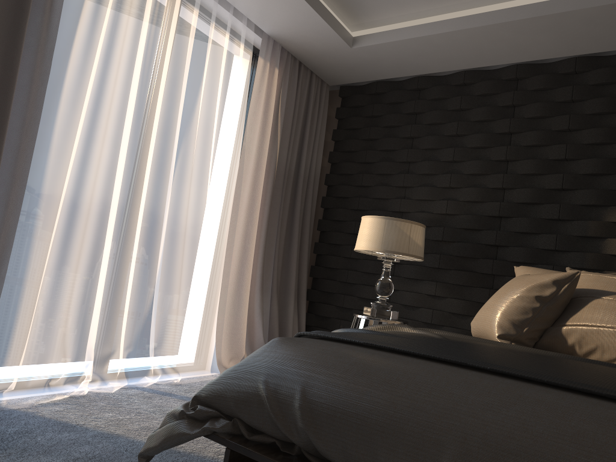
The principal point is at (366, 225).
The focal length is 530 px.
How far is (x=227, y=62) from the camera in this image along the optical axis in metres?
3.63

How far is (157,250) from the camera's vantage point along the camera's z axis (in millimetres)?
3138

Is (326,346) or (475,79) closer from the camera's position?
(326,346)

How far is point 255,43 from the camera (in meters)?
4.08

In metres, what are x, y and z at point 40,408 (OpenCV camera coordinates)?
(-1.52, 0.85, 2.47)

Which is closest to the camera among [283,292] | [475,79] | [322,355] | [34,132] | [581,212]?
[322,355]

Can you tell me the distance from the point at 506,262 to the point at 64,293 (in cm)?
261

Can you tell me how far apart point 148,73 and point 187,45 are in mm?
344

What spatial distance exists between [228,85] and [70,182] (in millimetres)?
1314

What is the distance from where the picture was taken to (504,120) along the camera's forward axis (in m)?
3.72

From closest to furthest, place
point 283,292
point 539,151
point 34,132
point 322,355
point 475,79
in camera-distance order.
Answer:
point 322,355 → point 34,132 → point 539,151 → point 475,79 → point 283,292

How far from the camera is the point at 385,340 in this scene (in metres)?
1.82

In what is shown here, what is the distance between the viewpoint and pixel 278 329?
165 inches

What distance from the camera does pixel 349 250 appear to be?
4.27 metres

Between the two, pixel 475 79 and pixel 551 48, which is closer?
pixel 551 48

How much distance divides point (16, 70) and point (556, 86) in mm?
3076

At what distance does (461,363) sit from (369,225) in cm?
187

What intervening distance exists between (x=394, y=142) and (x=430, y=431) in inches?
123

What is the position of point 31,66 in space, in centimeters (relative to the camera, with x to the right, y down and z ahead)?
(-149, -71, 237)

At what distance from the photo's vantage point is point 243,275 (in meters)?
3.81

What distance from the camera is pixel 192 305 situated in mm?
3480

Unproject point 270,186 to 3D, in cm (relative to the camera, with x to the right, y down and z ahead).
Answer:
(-72, -29, 396)

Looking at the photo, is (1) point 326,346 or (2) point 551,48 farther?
(2) point 551,48
